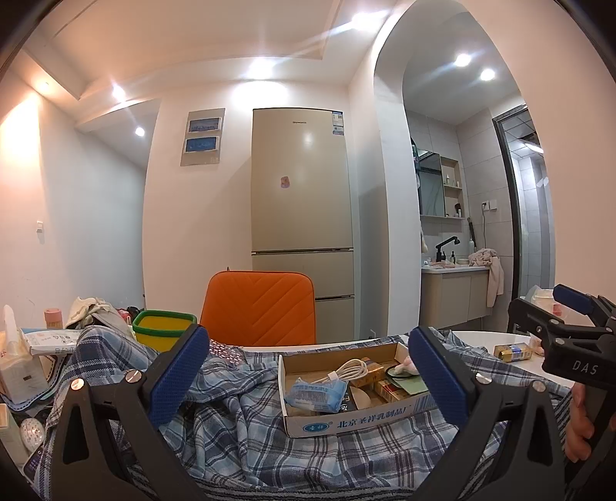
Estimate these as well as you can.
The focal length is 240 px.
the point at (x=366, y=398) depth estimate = 0.30 m
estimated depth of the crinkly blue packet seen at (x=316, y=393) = 0.25 m
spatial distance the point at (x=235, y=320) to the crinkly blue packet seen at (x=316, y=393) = 0.46 m
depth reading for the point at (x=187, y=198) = 1.57 m
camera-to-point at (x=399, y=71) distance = 1.21 m
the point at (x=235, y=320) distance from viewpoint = 0.66 m
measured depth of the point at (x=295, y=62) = 1.45 m
